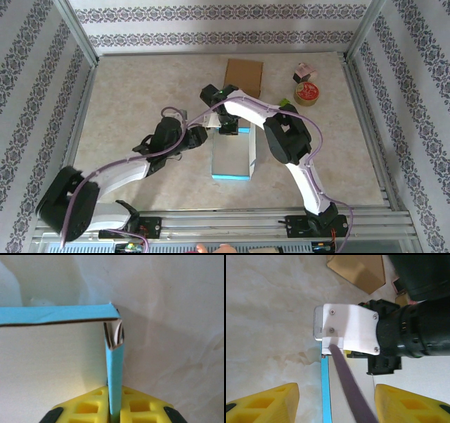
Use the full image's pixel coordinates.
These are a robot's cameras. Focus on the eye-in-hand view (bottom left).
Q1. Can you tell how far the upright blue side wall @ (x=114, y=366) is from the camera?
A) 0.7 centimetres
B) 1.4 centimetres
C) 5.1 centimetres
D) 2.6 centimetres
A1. C

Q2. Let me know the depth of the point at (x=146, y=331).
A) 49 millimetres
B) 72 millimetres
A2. B

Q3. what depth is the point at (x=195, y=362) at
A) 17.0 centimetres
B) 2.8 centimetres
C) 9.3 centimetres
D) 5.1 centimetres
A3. C

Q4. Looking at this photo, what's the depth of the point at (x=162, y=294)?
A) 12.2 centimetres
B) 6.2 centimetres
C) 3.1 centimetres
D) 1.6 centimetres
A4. B

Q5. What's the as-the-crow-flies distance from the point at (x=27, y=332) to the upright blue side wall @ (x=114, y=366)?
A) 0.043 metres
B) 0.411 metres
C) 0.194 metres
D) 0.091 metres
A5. A

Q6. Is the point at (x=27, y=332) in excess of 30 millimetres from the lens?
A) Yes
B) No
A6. A

